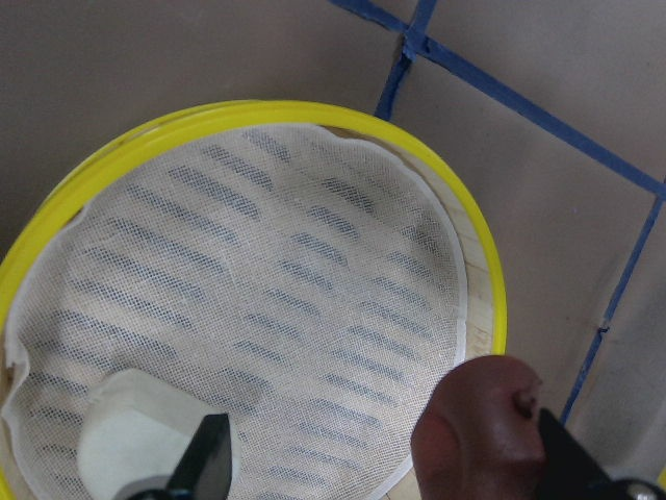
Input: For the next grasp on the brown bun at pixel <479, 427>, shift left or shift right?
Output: It's right for the brown bun at pixel <479, 427>.
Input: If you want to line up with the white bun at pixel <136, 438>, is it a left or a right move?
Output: Left, no doubt.
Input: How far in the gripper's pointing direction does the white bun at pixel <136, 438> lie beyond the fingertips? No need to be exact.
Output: The white bun at pixel <136, 438> is 0.04 meters ahead.
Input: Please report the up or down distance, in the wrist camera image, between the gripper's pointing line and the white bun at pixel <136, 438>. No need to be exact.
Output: Moving 0.03 meters down aligns it.
